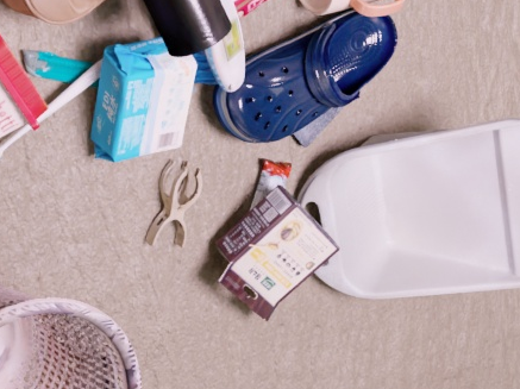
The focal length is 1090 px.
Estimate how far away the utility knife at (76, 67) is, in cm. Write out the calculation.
Opposite edges: (24, 65), (210, 73)
Real span parallel to the image plane ≈ 19.9 cm
Span in the image = √((210 − 24)² + (73 − 65)²) = 186 px
Distance from the camera = focal length × real span / span in the image = 1090 × 19.9 / 186 = 116.6 cm
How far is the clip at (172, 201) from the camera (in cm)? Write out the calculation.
Opposite edges: (172, 159), (151, 245)
Real span parallel to the image plane ≈ 9.9 cm
Span in the image = √((172 − 151)² + (245 − 159)²) = 89 px
Distance from the camera = focal length × real span / span in the image = 1090 × 9.9 / 89 = 121.2 cm
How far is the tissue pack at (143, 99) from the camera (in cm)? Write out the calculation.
Opposite edges: (144, 40), (144, 156)
Real span parallel to the image plane ≈ 12.2 cm
Span in the image = 156 − 40 = 116 px
Distance from the camera = focal length × real span / span in the image = 1090 × 12.2 / 116 = 114.6 cm
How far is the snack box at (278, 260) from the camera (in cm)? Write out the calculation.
Opposite edges: (230, 292), (309, 215)
Real span parallel to the image plane ≈ 13.0 cm
Span in the image = √((309 − 230)² + (292 − 215)²) = 110 px
Distance from the camera = focal length × real span / span in the image = 1090 × 13.0 / 110 = 128.8 cm
